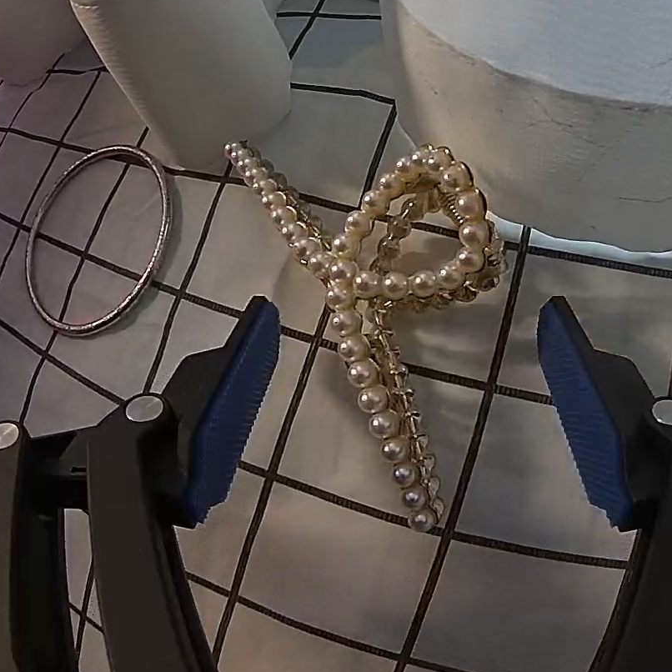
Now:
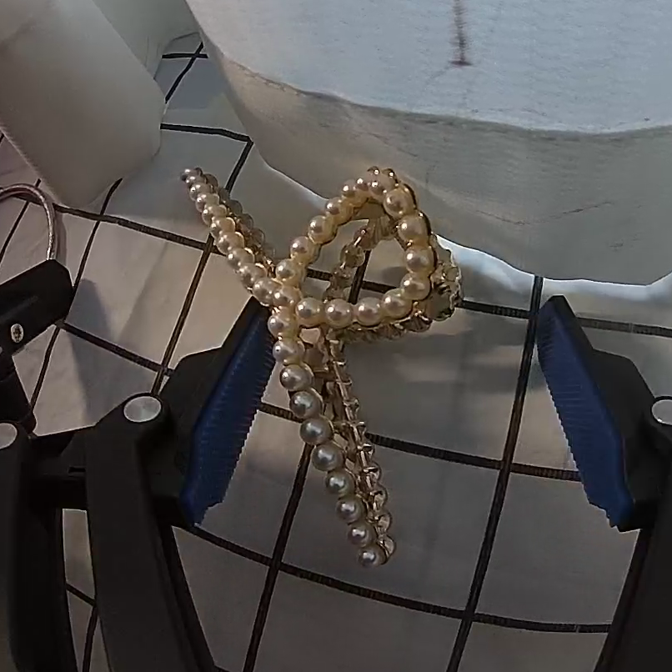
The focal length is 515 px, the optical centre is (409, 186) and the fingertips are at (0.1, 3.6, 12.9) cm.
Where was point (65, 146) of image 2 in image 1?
[192, 102]
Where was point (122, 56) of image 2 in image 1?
[256, 9]
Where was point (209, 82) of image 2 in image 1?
[340, 44]
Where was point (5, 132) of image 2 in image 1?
[123, 86]
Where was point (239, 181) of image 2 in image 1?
[388, 143]
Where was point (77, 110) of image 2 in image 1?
[217, 62]
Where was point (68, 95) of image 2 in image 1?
[210, 45]
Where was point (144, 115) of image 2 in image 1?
[274, 73]
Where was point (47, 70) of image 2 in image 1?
[191, 16]
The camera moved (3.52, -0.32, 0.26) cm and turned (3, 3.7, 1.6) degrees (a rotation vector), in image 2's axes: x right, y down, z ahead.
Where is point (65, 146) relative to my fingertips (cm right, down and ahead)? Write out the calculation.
In image 1: (192, 102)
Lens distortion: too large to triangulate
Estimated depth ≈ 13.8 cm
Right of the camera ≈ -11.0 cm
Down from the camera ≈ -1.3 cm
From the fingertips = (right, down, depth) − fingertips = (-11.0, -1.3, 13.8) − (0.1, 3.6, 12.9) = (-11.1, -4.9, 0.9) cm
Between the fingers? no
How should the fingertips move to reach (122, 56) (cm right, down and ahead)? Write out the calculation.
In image 1: (256, 9)
Lens distortion: too large to triangulate
Estimated depth ≈ 13.2 cm
Right of the camera ≈ -8.5 cm
Down from the camera ≈ -3.9 cm
From the fingertips = (right, down, depth) − fingertips = (-8.5, -3.9, 13.2) − (0.1, 3.6, 12.9) = (-8.6, -7.5, 0.3) cm
Between the fingers? no
